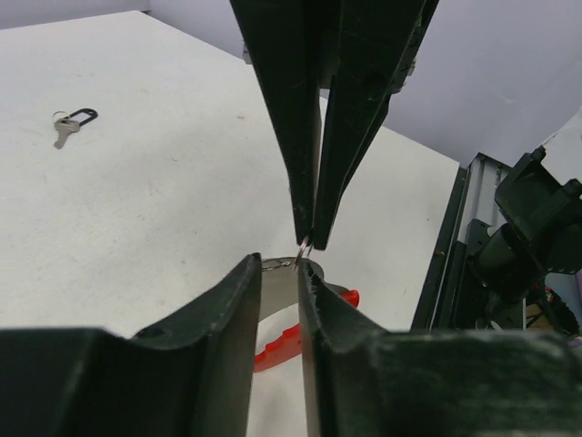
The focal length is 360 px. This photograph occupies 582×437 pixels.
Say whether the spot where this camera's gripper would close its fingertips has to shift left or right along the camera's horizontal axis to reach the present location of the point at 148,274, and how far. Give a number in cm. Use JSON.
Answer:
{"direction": "left", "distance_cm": 11.5}

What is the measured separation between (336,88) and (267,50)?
25mm

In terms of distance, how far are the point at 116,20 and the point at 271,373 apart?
0.70 m

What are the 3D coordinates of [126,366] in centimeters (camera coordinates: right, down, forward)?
(-1.8, 1.6, 4.0)

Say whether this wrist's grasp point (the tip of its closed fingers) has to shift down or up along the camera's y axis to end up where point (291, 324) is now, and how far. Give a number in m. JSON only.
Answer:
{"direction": "down", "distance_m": 0.070}

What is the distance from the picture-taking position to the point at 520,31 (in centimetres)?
50.6

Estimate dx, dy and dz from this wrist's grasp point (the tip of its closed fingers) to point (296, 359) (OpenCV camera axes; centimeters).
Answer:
(1.1, 9.2, 13.6)

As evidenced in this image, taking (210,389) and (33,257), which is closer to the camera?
(210,389)

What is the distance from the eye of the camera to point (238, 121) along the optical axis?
20.28 inches

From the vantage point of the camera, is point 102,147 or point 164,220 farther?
point 102,147

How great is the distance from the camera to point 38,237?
30.5 cm

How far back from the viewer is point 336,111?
122mm

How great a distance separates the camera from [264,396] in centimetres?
25.9

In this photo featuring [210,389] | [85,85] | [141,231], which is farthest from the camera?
[85,85]

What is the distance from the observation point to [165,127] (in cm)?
46.3

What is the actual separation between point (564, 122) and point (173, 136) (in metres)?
0.58

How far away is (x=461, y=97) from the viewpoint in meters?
0.59

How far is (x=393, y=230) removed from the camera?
428 mm

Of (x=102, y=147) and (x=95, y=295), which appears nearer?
(x=95, y=295)

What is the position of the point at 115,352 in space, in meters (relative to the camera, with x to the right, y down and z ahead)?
(-0.018, 0.014, 0.038)

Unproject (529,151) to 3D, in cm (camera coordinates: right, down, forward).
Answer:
(39.6, -11.7, 58.3)

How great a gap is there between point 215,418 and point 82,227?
30.8cm

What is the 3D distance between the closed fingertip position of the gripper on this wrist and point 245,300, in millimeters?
41

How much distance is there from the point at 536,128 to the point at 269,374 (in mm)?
567

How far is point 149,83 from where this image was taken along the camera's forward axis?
20.93 inches

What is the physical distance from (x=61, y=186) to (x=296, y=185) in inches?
12.13

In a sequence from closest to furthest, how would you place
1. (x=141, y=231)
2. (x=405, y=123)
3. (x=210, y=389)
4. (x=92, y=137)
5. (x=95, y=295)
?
(x=210, y=389) < (x=95, y=295) < (x=141, y=231) < (x=92, y=137) < (x=405, y=123)
